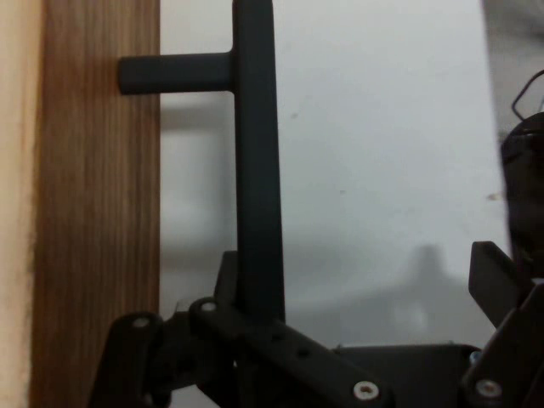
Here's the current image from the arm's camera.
Query: Please tell me whether the spot at (434, 172) or the spot at (336, 377) is farther from the camera.
Result: the spot at (434, 172)
Query: How far is the spot at (352, 258) from me, looking through this camera?
Result: 234 mm
Query: I'm wondering how far the spot at (380, 87) is from the spot at (413, 207).
Result: 61 mm
Query: 300 mm: is the spot at (403, 310) farther than that from the camera?
Result: no
Query: From this vantage point, how far off is the spot at (461, 92)?
Result: 247 mm
